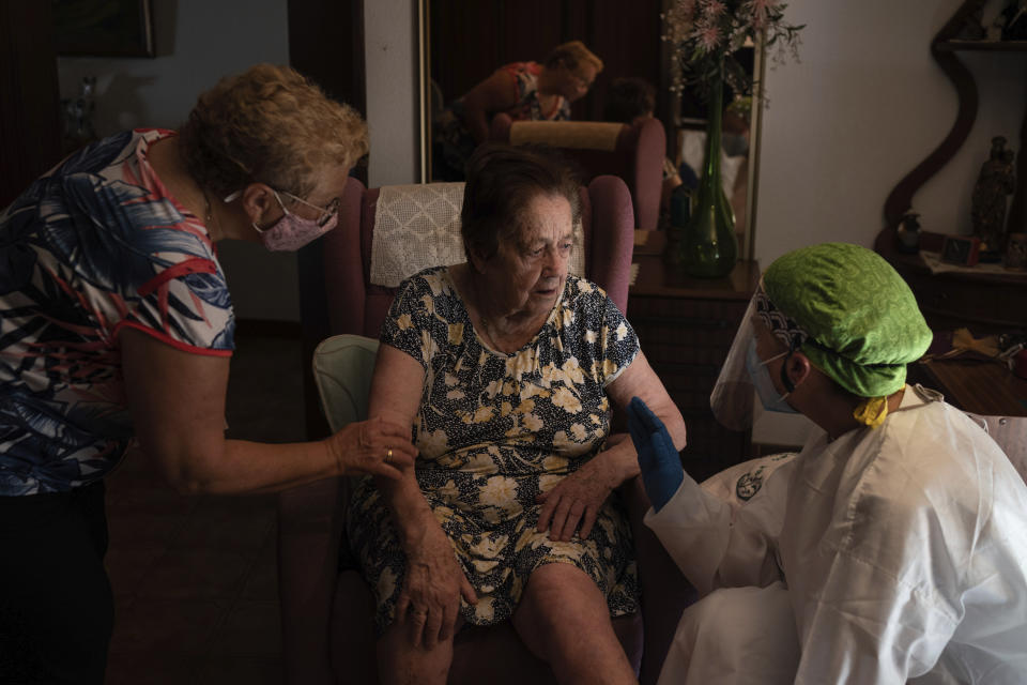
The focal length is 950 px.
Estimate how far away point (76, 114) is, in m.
4.527
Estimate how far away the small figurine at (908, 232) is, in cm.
286.1
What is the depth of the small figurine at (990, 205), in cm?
278.3
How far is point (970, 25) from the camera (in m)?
2.703
